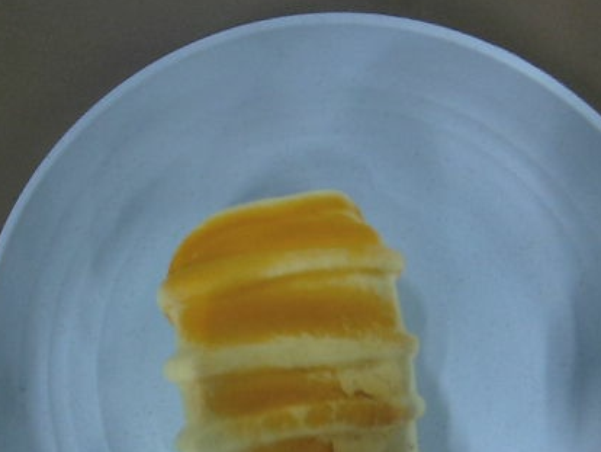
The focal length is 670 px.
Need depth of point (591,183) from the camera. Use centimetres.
18.4 cm

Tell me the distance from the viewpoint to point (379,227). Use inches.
7.9 in

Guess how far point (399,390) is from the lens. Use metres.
0.165 m

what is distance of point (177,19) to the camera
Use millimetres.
213 mm

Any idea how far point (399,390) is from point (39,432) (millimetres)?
111 mm

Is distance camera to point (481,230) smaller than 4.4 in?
Nope

